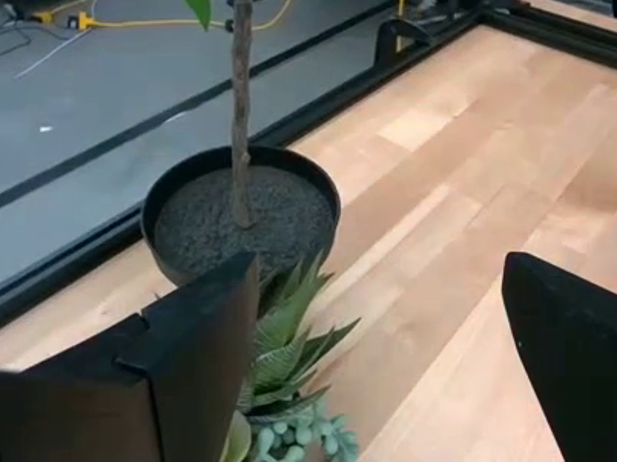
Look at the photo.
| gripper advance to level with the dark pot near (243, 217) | 18.6 centimeters |
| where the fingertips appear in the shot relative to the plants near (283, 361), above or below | above |
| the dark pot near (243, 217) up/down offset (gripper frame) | down by 6.4 centimeters |
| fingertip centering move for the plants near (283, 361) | left by 2.9 centimeters and down by 9.7 centimeters |
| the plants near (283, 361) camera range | 23.1 centimeters |
